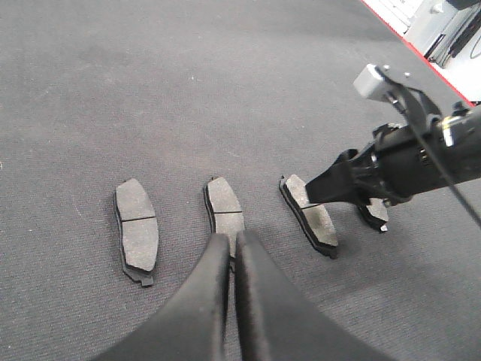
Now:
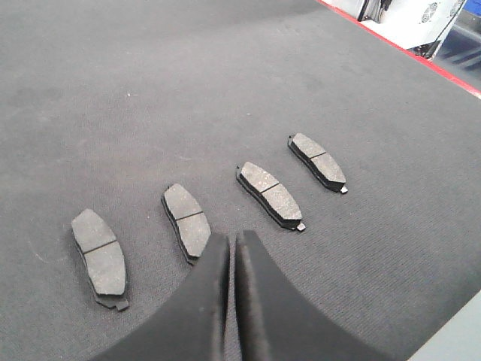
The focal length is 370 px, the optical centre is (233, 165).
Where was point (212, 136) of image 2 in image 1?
[263, 139]
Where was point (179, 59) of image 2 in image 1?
[247, 56]
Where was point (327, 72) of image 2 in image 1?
[388, 105]
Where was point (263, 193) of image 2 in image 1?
[303, 210]
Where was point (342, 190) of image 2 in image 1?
[381, 228]
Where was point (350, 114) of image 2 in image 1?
hidden
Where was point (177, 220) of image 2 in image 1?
[215, 214]
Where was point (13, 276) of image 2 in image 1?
[50, 224]
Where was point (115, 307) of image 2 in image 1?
[140, 281]
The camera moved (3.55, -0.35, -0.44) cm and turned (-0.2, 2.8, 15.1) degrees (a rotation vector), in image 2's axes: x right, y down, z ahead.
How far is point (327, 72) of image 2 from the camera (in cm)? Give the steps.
Same point in image 1: (388, 105)
Lens distortion: small
Corrected for the turn = (388, 105) rotated by (0.2, -2.8, -15.1) degrees = (347, 69)
Shift in x = 347 - 327 = 20 px
Pixels from centre = 347 - 233 = 114 px
Depth = (focal length * move right - pixels from centre * move ahead) / shift = (370 * 3.55 - 114 * (-0.44)) / 20 = (1313.5 - (-50.16)) / 20 = 1363.66 / 20 = 68.2 cm
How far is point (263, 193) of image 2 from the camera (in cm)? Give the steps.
Same point in image 1: (303, 210)
Lens distortion: small
Corrected for the turn = (303, 210) rotated by (0.2, -2.8, -15.1) degrees = (294, 191)
Shift in x = 294 - 263 = 31 px
Pixels from centre = 294 - 233 = 61 px
Depth = (focal length * move right - pixels from centre * move ahead) / shift = (370 * 3.55 - 61 * (-0.44)) / 31 = (1313.5 - (-26.84)) / 31 = 1340.34 / 31 = 43.2 cm
